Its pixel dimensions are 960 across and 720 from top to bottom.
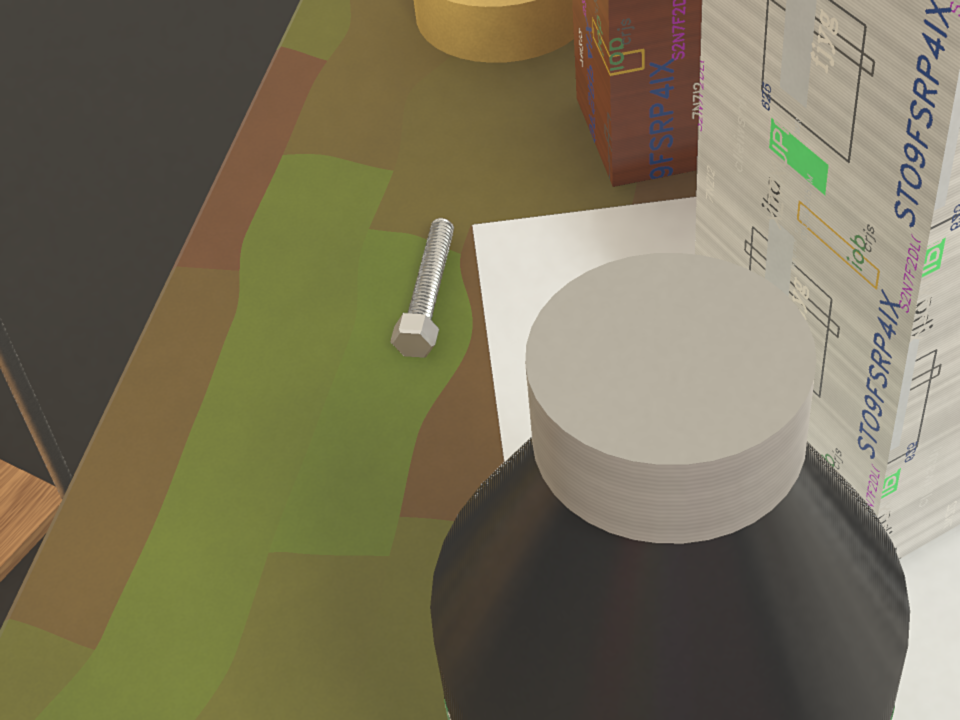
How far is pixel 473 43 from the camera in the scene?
43.3cm

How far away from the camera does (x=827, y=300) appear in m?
0.27

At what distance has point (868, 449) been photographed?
28.3 cm

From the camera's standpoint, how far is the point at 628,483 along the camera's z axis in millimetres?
151

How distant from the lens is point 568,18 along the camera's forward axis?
0.43m

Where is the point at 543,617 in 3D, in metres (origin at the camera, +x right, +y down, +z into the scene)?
(0.007, 0.029, 0.169)

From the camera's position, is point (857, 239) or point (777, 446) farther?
point (857, 239)

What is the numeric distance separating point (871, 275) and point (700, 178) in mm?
51

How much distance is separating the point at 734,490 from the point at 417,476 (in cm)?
18.8

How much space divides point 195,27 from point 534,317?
180.5cm

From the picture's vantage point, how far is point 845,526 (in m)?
0.17

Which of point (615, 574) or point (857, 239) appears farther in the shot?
point (857, 239)

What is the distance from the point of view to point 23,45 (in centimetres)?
207.2

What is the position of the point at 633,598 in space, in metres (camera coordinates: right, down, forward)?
(0.016, 0.026, 0.163)

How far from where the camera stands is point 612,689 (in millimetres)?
167

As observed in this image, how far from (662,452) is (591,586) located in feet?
0.08

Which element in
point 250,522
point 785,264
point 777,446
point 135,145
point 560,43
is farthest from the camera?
point 135,145
